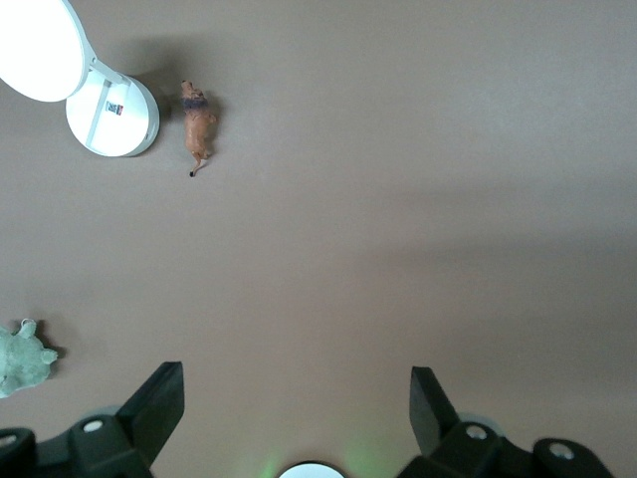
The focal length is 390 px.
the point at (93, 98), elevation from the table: 33 millimeters
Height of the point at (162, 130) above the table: 0 millimeters
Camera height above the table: 594 millimeters
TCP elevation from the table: 448 millimeters
